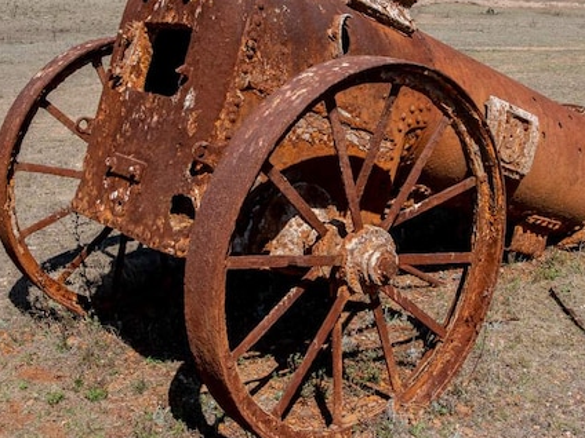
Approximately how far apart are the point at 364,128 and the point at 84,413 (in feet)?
6.88

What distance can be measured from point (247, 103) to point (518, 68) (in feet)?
31.7

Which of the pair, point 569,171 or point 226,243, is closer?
point 226,243

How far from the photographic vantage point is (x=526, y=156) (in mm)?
4862

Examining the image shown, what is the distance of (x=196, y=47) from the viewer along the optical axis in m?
3.68

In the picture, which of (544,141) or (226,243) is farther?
(544,141)

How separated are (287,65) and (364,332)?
6.64 ft

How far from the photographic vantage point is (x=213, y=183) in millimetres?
3026

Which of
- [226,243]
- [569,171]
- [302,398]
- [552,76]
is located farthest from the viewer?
[552,76]

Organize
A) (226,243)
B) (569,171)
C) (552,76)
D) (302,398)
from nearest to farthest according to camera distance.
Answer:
(226,243), (302,398), (569,171), (552,76)

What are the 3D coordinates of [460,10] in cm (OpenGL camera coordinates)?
(399, 498, -1853)

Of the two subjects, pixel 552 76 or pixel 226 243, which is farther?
pixel 552 76

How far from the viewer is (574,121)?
556cm

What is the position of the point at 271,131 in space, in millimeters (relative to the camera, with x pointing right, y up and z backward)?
(-83, 338, -3014)

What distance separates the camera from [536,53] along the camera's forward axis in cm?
1368

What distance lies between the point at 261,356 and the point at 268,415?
138cm

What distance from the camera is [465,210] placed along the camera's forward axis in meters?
5.82

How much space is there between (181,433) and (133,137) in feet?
4.95

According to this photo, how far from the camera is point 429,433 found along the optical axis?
4.00 metres

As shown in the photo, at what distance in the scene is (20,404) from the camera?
431 centimetres

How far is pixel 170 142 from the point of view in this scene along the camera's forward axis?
3.71 metres

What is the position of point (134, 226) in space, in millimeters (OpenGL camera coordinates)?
(-758, -34, -3777)

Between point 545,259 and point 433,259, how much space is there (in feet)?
7.60
